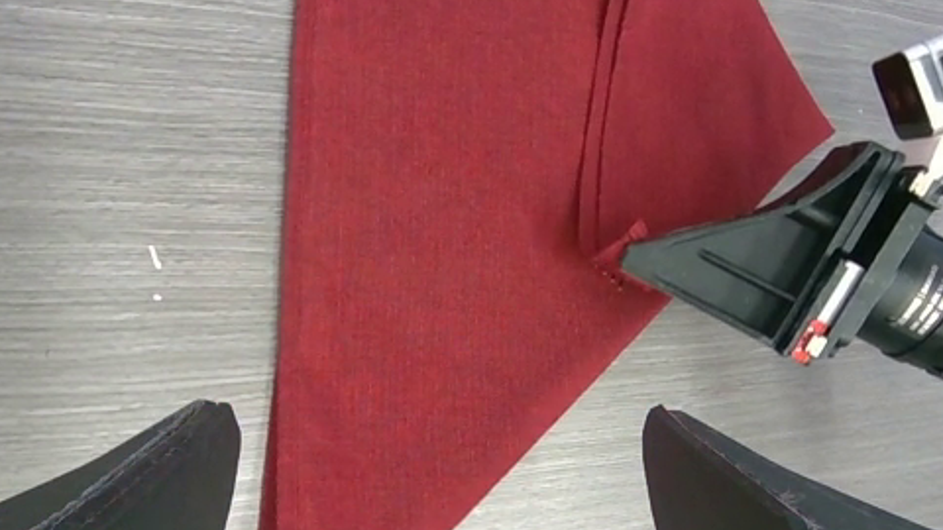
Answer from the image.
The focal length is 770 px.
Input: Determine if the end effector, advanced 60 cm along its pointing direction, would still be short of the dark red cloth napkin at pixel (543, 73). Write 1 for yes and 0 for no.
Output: 0
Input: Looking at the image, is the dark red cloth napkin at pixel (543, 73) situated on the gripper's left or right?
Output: I'm going with right.
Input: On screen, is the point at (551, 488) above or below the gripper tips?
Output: The point at (551, 488) appears below the gripper tips in the picture.
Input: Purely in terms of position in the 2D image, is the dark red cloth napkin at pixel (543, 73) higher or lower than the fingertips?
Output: In the 2D image, the dark red cloth napkin at pixel (543, 73) appears higher than the fingertips.
